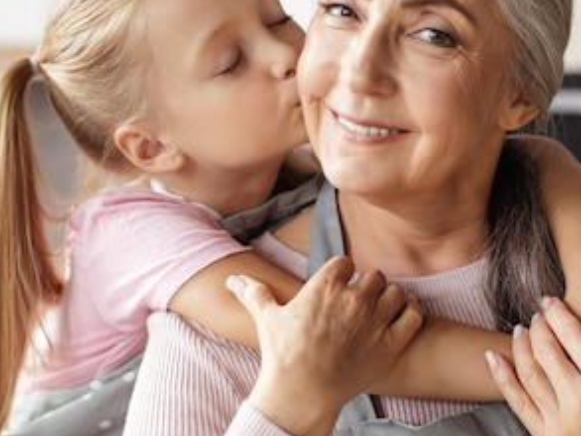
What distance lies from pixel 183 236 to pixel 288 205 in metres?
0.16

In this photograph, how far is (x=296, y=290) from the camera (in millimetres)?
1432

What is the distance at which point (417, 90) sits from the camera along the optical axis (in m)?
1.35

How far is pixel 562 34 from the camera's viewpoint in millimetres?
1428

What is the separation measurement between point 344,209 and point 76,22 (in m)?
0.36

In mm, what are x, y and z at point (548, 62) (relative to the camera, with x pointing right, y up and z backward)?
(246, 149, -1424)

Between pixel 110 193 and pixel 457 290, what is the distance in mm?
404

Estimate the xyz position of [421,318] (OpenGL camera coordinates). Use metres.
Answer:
(0.12, -0.09, -1.36)

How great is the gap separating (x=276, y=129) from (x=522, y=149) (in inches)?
10.3

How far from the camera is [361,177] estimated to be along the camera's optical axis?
1343 millimetres

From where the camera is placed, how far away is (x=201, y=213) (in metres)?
1.59

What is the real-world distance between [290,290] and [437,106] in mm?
229

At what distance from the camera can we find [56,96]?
5.58 feet

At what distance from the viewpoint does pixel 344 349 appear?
128cm

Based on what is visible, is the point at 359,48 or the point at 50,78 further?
the point at 50,78

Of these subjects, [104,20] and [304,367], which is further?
[104,20]

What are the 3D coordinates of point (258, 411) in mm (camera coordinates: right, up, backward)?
(-26, -158, -1249)

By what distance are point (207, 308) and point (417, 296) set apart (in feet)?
0.69

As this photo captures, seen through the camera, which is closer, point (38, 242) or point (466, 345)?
point (466, 345)

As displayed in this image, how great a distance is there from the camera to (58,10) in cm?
167

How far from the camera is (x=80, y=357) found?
1653mm
